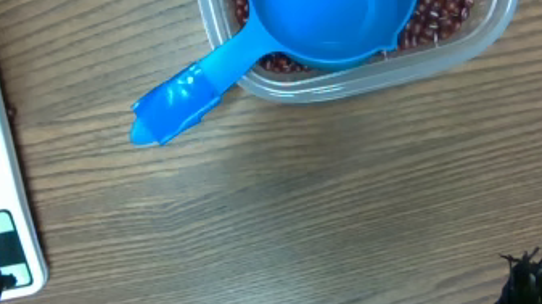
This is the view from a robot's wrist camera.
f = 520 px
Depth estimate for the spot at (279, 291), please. Approx. 14.3 inches
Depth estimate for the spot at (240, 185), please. Approx. 13.8 inches
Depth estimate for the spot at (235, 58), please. Approx. 10.2 inches
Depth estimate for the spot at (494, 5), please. Approx. 10.5 inches
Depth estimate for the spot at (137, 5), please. Approx. 13.0 inches
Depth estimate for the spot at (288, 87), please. Approx. 10.7 inches
